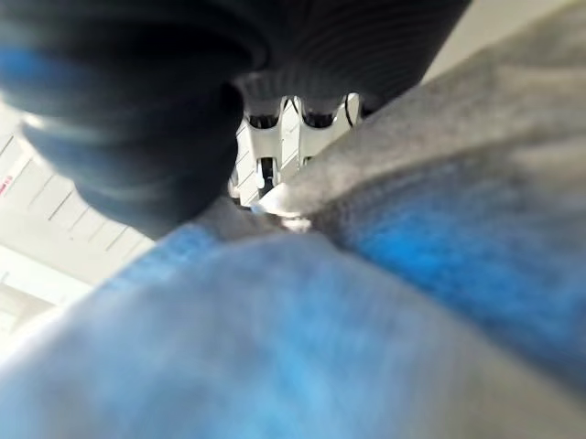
I want to know how far the spot at pixel <165, 416> is from the camera. Roughly is fine. Write numbers in words.
Answer:
six centimetres
I want to know how far the spot at pixel <456, 142> is from the camera. Roughly is fine. Write numbers in words.
Answer:
nine centimetres
I want to know how far the spot at pixel <469, 215> is from the camera. Roughly is fine. Write numbers in words.
Answer:
eight centimetres
I want to know how far the spot at pixel <353, 349> is from the camera. Roughly is fine. Write numbers in words.
Answer:
seven centimetres
I want to know how far the spot at pixel <415, 421> is from the camera. Roughly is fine. Write numbers in words.
Answer:
five centimetres
I want to know how far the spot at pixel <265, 125> is from the camera. Roughly is fine. Write numbers in words.
Answer:
thirteen centimetres
